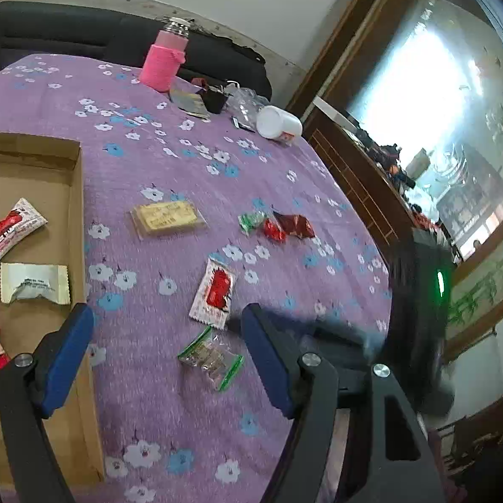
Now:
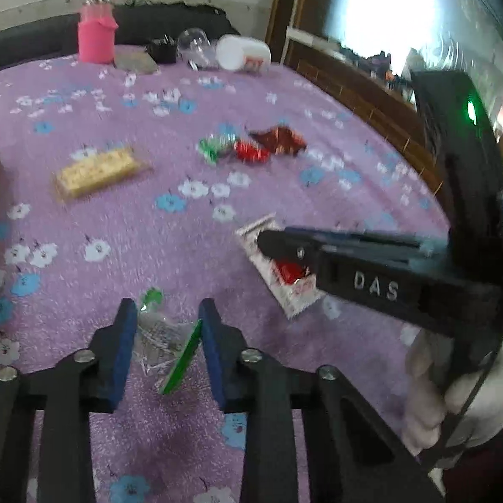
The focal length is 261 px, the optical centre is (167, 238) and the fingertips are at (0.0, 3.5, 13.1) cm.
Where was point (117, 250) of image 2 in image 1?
[182, 289]
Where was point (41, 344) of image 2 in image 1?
[125, 352]
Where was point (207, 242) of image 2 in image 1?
[239, 298]
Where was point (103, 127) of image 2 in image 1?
[167, 171]
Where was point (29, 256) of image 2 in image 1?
[113, 278]
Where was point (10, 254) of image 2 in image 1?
[94, 271]
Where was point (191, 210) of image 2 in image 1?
[230, 269]
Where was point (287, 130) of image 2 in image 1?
[304, 222]
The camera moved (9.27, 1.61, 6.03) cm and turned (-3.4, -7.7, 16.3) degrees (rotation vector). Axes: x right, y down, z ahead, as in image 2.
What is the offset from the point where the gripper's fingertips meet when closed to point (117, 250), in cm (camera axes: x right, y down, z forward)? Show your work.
Same point in image 1: (182, 289)
Lens distortion: small
Corrected for the turn = (182, 289) rotated by (3.4, 7.7, -16.3) degrees = (229, 263)
Parallax in x = 229 - 117 = 112 px
Pixels from centre = 229 - 167 = 62 px
Depth = (focal length · move right - pixels from centre · move ahead) / parallax = (261 · 9.27 - 62 · 6.03) / 112 = (2419.47 - 373.86) / 112 = 2045.61 / 112 = 18.3 cm
Right of the camera = (x - centre x) · depth / focal length = (117 - 167) · 18.3 / 261 = -3.5 cm
Down from the camera = (y - centre y) · depth / focal length = (250 - 238) · 18.3 / 261 = 0.8 cm
Offset = (right, down, depth) - fingertips = (-3.5, 0.8, 18.3) - (0.0, 3.5, 13.1) = (-3.5, -2.7, 5.2) cm
Between the fingers? no
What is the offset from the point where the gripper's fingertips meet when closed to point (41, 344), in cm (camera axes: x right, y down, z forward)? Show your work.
Same point in image 1: (125, 352)
Lens distortion: too large to triangulate
Estimated depth ≈ 13.4 cm
Right of the camera ≈ -7.6 cm
Down from the camera ≈ 6.3 cm
Offset = (right, down, depth) - fingertips = (-7.6, 6.3, 13.4) - (0.0, 3.5, 13.1) = (-7.6, 2.8, 0.3) cm
Between the fingers? no
